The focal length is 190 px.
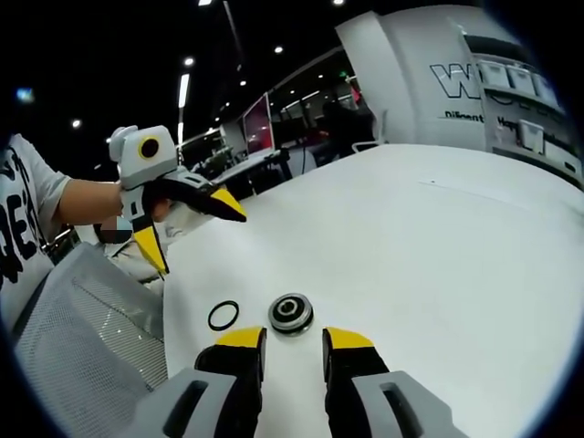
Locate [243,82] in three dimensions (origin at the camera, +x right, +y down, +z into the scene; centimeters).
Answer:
(-103.4, -308.5, 295.6)

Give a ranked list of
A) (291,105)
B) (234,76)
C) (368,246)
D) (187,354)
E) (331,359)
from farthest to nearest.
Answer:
(291,105) > (234,76) > (368,246) > (187,354) > (331,359)

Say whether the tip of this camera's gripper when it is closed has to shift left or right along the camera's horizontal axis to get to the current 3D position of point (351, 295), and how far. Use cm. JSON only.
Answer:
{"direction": "right", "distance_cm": 5.6}

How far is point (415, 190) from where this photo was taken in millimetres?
346

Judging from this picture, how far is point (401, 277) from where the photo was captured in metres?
0.180

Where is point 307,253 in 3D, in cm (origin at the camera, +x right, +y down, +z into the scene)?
(2.0, 2.8, 27.3)

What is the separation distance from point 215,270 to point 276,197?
1.051ft

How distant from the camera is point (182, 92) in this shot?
6.754 feet

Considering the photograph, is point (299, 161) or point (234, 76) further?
point (234, 76)

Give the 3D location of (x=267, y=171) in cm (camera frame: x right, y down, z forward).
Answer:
(-35.9, -86.1, 255.4)

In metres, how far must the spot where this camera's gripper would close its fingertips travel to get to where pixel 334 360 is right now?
0.058

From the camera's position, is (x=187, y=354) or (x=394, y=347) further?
(x=187, y=354)

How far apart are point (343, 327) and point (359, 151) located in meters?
1.952

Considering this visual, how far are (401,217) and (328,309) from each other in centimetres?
19.9

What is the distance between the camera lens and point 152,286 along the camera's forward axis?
2.101 ft

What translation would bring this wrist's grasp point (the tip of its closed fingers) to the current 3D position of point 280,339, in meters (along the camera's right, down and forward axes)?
(-0.016, 0.039, 0.037)

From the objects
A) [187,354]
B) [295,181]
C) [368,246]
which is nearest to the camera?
[187,354]

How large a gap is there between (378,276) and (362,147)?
189.7 centimetres

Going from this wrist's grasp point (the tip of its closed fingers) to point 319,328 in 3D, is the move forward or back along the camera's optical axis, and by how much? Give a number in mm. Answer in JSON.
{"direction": "forward", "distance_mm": 37}

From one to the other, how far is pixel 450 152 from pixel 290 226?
0.743 m

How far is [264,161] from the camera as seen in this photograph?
660mm

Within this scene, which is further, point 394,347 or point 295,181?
point 295,181

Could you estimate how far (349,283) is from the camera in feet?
0.662

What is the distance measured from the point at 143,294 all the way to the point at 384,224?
426mm

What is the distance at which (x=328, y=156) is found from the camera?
1955 millimetres

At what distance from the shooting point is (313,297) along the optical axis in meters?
0.199

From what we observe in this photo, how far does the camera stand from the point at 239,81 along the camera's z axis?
288.7 centimetres
